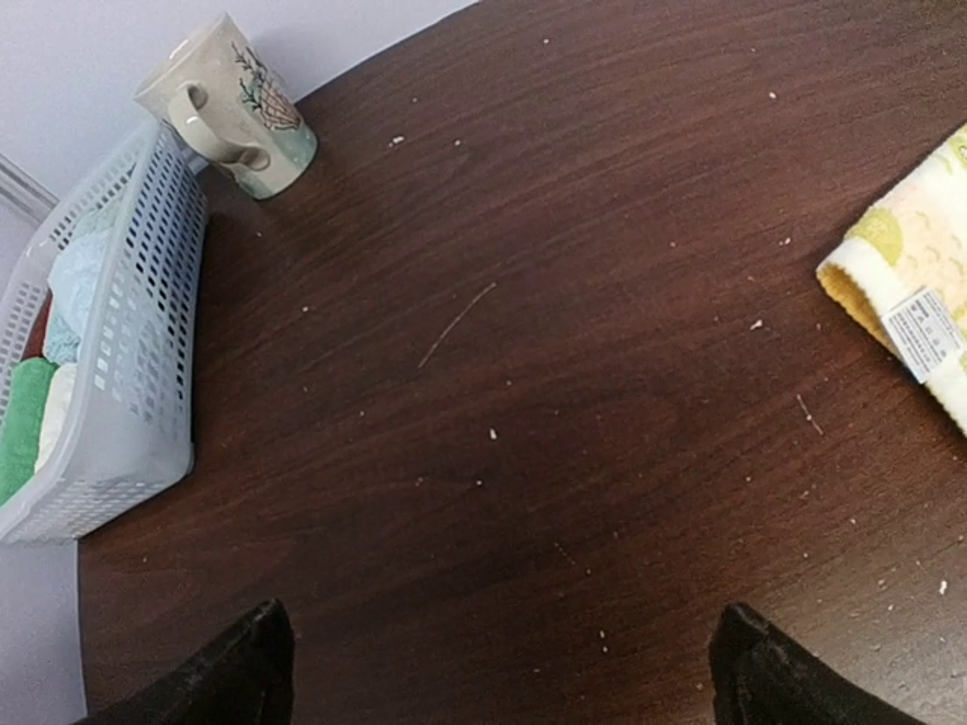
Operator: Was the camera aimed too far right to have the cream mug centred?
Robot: yes
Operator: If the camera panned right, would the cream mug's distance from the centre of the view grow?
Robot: yes
